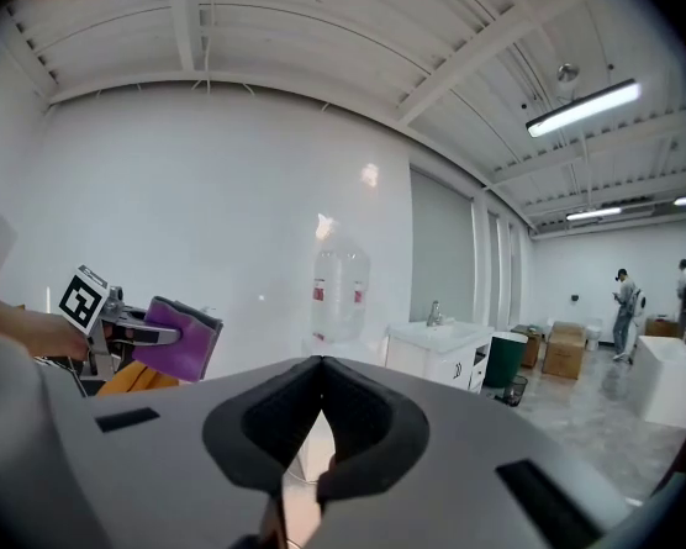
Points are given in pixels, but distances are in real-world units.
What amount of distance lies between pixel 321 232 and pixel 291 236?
21.2 centimetres

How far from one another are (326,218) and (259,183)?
1.726 feet

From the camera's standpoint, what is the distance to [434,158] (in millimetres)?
1852

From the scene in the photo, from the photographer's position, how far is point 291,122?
3.856 feet

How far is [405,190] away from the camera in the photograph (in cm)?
162.1

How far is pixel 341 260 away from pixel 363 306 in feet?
0.801

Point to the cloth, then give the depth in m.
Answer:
(181, 337), 0.233 m

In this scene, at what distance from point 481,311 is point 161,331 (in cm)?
306.5

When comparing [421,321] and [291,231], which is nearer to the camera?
[291,231]

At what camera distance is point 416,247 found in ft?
6.029

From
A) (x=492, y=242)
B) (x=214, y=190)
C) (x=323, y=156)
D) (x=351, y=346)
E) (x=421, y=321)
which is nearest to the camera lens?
(x=351, y=346)

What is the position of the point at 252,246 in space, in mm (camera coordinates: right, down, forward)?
(-570, -176, 1080)

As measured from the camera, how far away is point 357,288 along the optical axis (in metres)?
0.863

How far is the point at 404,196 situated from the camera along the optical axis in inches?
63.45

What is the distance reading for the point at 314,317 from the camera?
88.1cm

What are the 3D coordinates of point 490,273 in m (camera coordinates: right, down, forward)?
(2.105, 0.004, 2.314)

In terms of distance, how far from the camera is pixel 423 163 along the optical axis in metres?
1.859

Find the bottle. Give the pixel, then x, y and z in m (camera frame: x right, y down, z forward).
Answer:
(341,295), at (-0.008, 0.095, 0.837)

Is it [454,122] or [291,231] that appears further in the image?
[454,122]
